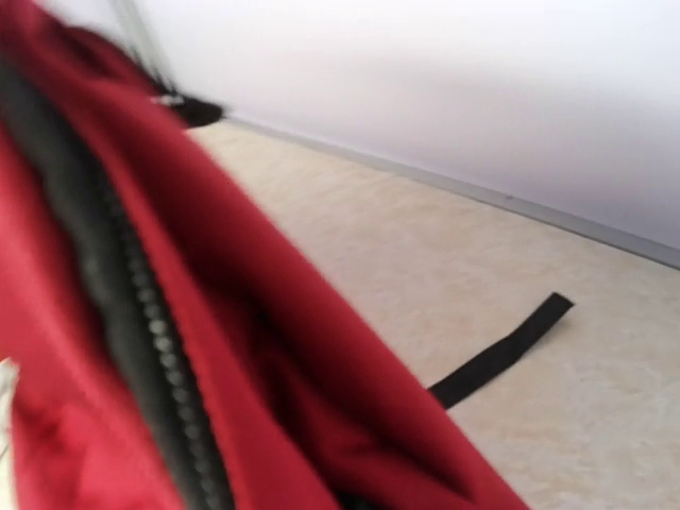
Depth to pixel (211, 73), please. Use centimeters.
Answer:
83.5 centimeters.
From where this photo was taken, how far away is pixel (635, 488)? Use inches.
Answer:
12.9 inches.
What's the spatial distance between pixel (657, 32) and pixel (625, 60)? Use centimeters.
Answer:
3.7 centimeters.
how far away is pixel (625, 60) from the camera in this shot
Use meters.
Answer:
0.393 meters.
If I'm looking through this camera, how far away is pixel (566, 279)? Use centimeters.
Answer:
46.7 centimeters.
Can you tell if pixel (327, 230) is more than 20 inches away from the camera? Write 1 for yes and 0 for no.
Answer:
1
